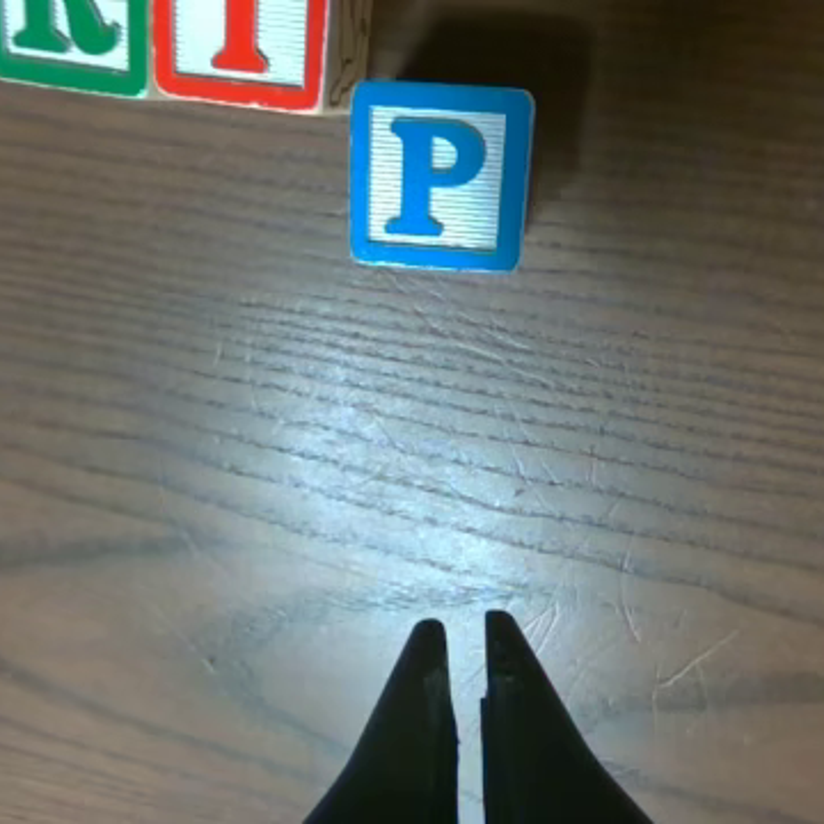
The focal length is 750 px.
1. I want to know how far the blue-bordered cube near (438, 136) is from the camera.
0.121 m.
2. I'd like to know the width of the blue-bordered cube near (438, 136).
Maybe 0.029 m.
